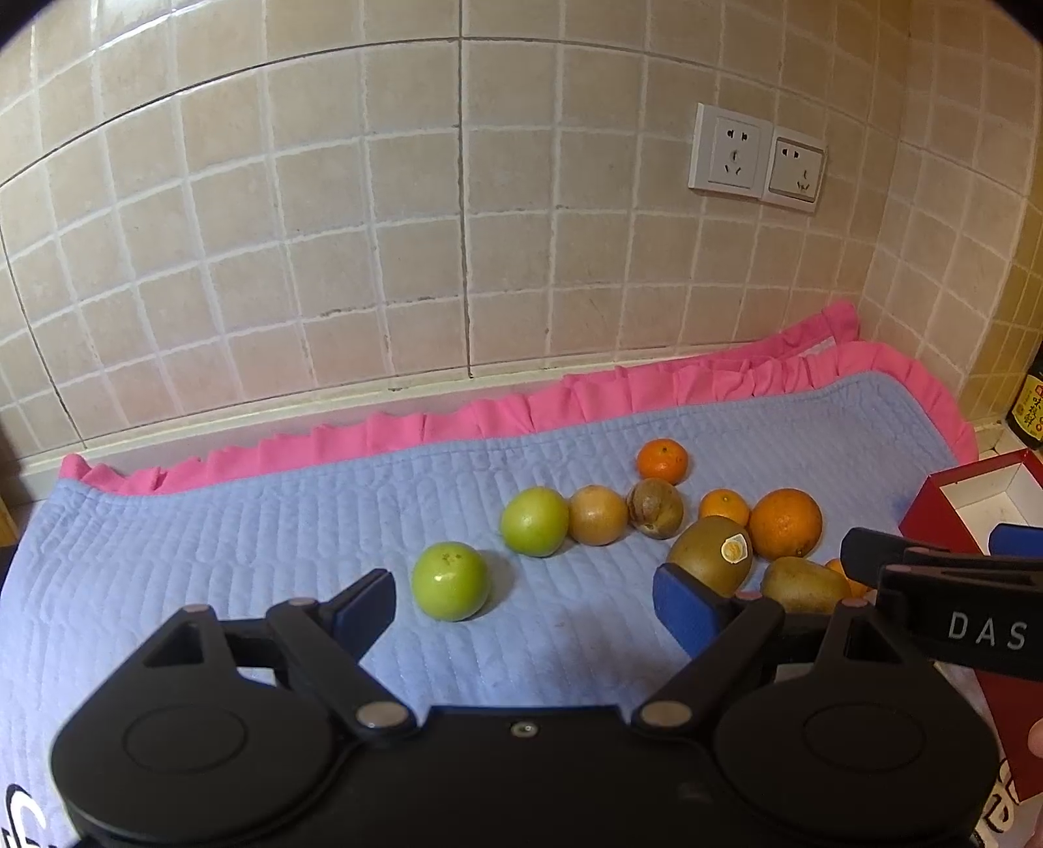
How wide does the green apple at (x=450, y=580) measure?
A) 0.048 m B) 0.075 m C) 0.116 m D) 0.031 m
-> A
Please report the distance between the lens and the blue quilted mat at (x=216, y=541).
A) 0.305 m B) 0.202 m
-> A
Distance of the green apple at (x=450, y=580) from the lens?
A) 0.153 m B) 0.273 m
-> B
